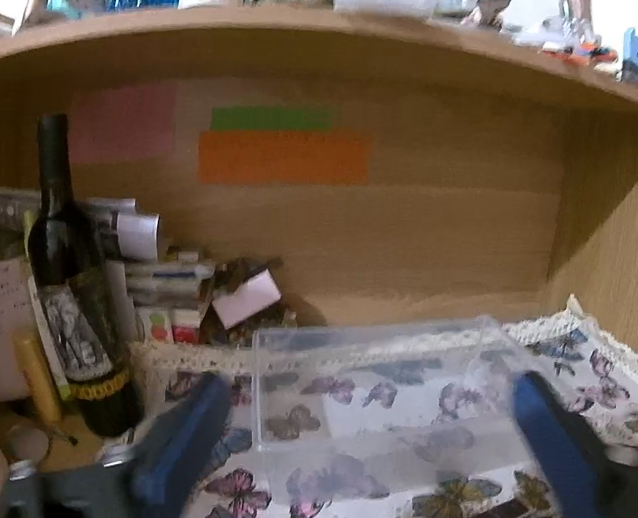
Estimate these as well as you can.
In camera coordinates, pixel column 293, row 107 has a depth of forty-three centimetres.
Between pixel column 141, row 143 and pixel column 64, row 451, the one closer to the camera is pixel column 64, row 451.
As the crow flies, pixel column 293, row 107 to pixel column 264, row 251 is eighteen centimetres.
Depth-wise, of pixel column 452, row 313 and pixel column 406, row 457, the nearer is pixel column 406, row 457.
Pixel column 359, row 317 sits fifty-three centimetres from the camera.
